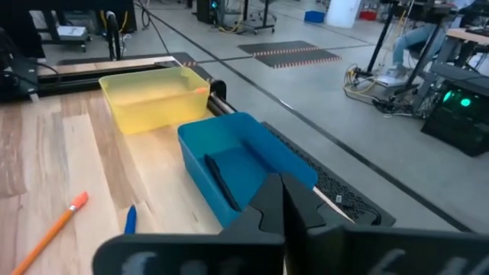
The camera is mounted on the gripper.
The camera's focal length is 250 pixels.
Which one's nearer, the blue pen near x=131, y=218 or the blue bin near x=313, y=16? The blue pen
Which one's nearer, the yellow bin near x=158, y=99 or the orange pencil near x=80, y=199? The orange pencil
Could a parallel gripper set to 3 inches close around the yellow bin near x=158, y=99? No
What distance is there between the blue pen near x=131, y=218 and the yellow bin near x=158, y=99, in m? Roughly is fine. 0.22 meters
